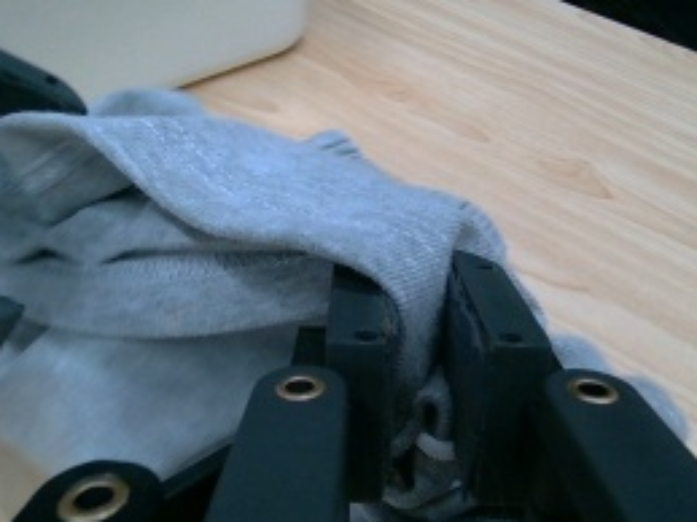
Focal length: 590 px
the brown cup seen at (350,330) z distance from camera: Not in this picture.
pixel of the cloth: (240,227)
